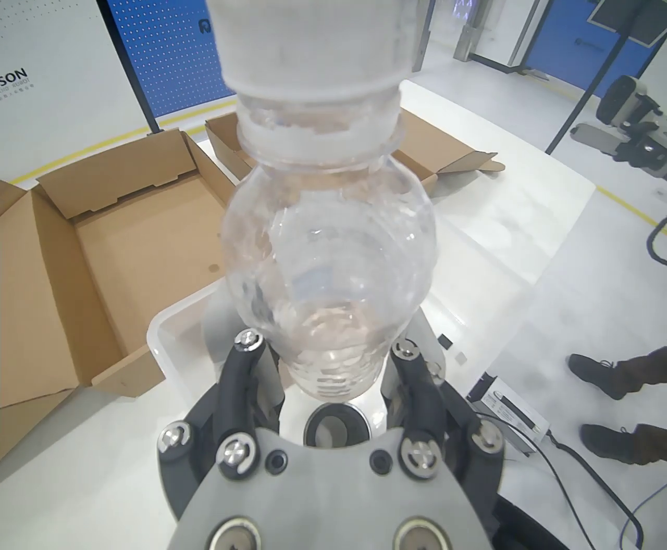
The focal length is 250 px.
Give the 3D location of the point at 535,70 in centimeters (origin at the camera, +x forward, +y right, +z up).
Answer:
(308.5, 285.0, 296.0)

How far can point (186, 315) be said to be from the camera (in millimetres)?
204

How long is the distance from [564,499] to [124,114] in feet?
9.727

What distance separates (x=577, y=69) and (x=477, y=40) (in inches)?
52.04

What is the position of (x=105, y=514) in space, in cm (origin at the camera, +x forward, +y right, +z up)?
(19.2, -19.6, -20.1)

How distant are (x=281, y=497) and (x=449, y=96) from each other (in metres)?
3.456

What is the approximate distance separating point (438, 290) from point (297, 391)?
21.7 centimetres

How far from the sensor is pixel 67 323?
21.6 cm

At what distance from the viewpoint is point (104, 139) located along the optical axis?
1.717 m

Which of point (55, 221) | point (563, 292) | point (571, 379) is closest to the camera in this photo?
point (55, 221)

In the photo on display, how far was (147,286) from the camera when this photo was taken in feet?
1.006

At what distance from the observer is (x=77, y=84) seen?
4.612 ft

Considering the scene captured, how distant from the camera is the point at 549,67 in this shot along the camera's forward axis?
9.611 ft

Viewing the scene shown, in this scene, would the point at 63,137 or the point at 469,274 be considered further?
the point at 63,137

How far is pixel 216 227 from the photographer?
0.362 meters

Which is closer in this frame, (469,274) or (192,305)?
(192,305)

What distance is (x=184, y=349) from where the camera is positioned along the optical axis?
21.9cm

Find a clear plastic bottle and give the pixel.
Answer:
(329, 251)
